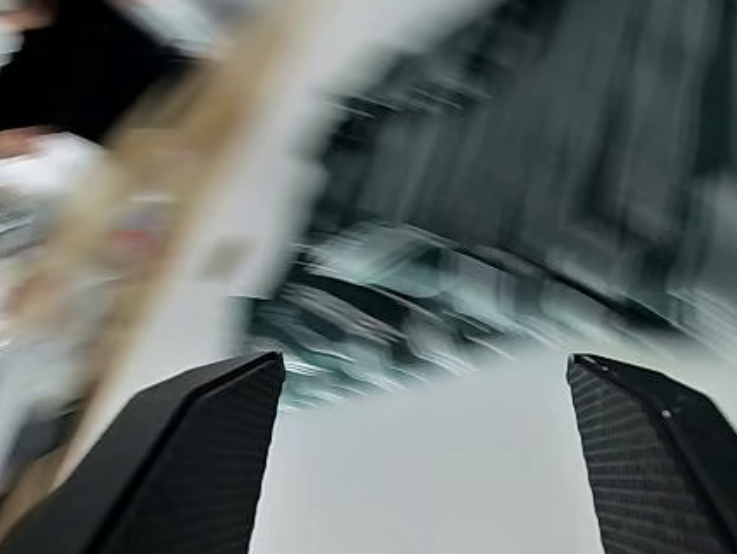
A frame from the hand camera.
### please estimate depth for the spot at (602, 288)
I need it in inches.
6.4 in

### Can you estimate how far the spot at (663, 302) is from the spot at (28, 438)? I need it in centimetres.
51.7 cm

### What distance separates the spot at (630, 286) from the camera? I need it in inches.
6.2 in

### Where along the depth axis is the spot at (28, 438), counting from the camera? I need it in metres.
0.477 m

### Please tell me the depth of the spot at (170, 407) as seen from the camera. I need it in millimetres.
71 mm

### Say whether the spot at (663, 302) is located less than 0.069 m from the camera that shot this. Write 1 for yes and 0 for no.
0

